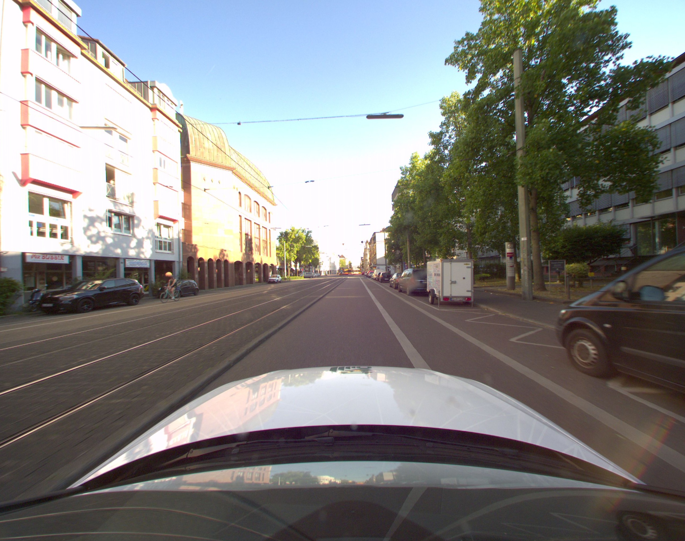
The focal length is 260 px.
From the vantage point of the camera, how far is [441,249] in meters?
25.7

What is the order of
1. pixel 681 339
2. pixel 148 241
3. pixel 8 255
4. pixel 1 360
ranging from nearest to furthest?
pixel 681 339 < pixel 1 360 < pixel 8 255 < pixel 148 241

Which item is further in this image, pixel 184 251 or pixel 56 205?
pixel 184 251

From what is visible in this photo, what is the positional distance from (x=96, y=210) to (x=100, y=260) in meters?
5.25

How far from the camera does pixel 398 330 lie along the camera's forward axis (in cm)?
664

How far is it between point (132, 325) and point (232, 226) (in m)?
30.1

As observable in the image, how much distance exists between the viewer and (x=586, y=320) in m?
3.72

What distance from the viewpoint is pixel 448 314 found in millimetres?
9131

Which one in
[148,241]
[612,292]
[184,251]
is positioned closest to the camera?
[612,292]

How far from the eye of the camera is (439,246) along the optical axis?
26246mm

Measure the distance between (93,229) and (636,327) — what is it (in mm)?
24314

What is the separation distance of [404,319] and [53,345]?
29.1 feet

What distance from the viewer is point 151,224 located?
2137 centimetres

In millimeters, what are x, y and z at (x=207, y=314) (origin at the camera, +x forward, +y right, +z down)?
(9752, -5317, 1705)

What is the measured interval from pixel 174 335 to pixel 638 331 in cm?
857

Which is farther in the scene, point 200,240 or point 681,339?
point 200,240

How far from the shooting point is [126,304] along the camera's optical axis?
15923mm

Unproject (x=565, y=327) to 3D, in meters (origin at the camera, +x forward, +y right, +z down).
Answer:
(4.23, 3.61, 0.96)

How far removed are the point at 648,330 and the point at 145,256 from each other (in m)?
26.6

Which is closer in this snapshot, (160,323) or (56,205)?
(160,323)

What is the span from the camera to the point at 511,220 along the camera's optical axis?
15882mm

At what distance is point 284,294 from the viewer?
18264 millimetres

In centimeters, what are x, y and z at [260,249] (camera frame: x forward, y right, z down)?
(4576, -1547, -340)
